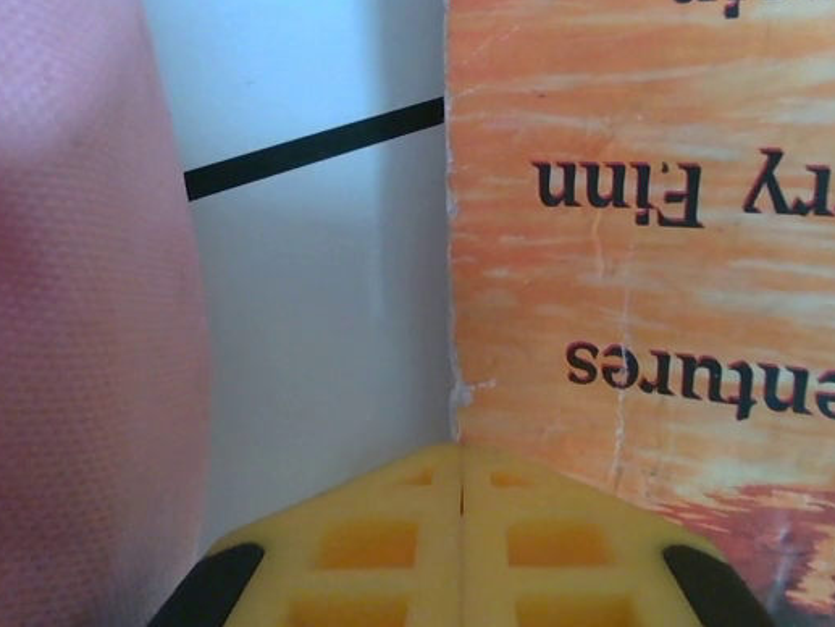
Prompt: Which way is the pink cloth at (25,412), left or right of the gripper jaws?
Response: Left, judging by the image.

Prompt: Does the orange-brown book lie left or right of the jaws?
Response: Right!

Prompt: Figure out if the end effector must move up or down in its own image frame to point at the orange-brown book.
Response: Move up in the image.

